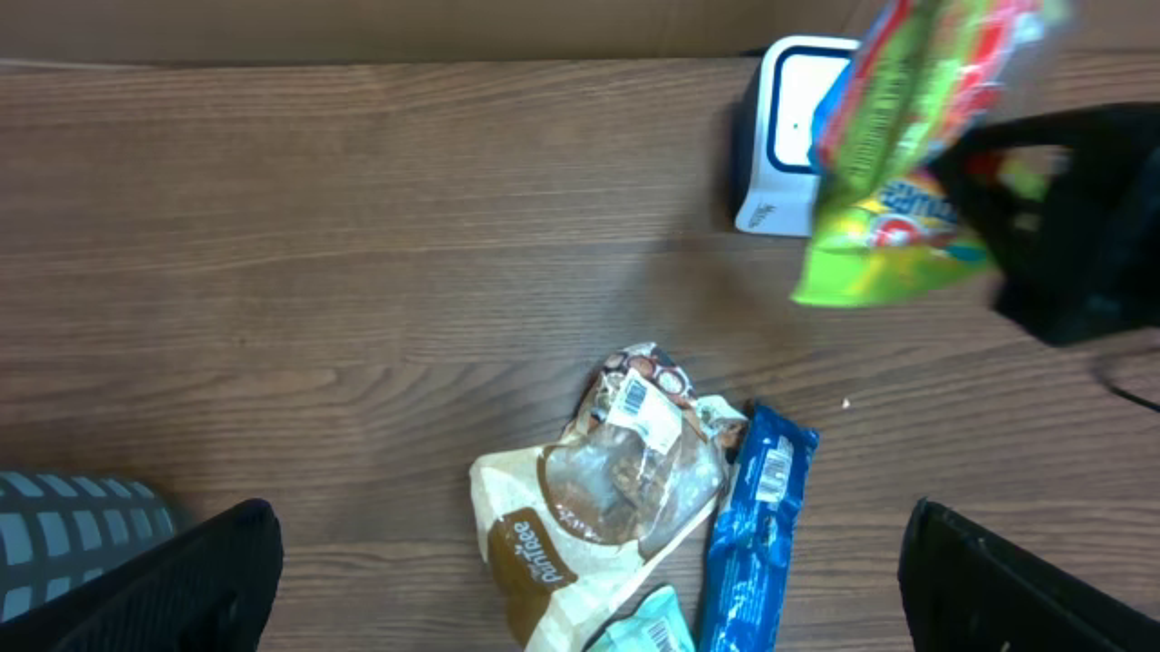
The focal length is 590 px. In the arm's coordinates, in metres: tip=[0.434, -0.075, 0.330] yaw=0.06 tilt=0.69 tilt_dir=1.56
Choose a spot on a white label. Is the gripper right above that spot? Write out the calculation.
White label: pixel (642, 410)
Spot straight below the gripper: (552, 483)
Offset right in the picture ≈ 0.061 m
Offset up in the picture ≈ 0.049 m
Picture right, in the arm's axes = (cos(yaw), sin(yaw)) = (cos(0.06), sin(0.06)) = (0.998, 0.060)
Picture up, in the arm's axes = (-sin(yaw), cos(yaw)) = (-0.060, 0.998)
Move = offset right · picture right + offset up · picture up = 0.061 · (0.998, 0.060) + 0.049 · (-0.060, 0.998) = (0.058, 0.053) m
Target = tip + move = (0.434, -0.075) + (0.058, 0.053) = (0.492, -0.022) m
Distance to move = √(0.058² + 0.053²) = 0.079 m
Lined up (within 0.02 m)? 0.079 ≥ 0.02, so no
